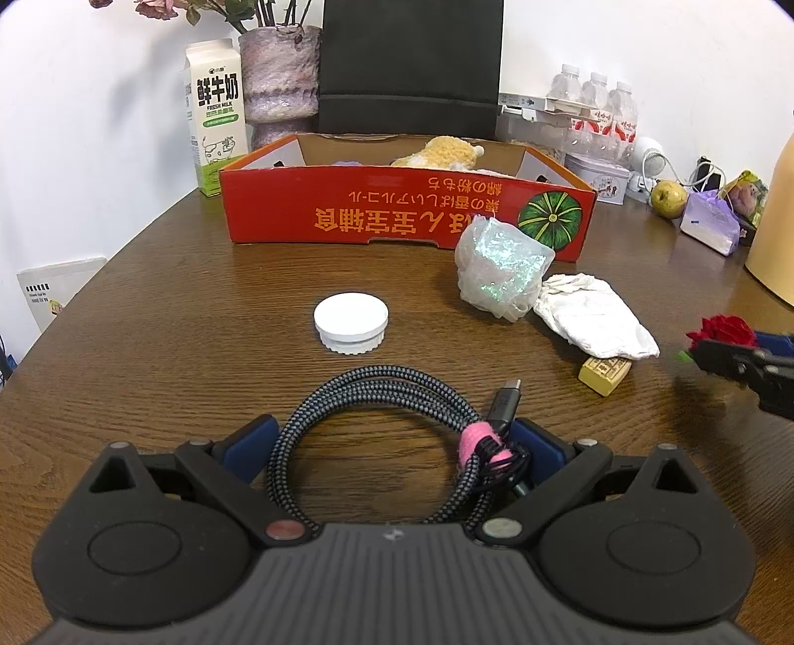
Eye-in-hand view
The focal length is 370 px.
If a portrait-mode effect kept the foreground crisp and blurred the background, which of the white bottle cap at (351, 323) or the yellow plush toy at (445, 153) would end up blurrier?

the yellow plush toy

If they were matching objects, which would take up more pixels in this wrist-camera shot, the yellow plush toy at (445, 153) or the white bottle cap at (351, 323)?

the white bottle cap

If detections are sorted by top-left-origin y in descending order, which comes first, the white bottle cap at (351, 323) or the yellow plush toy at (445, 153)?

the white bottle cap

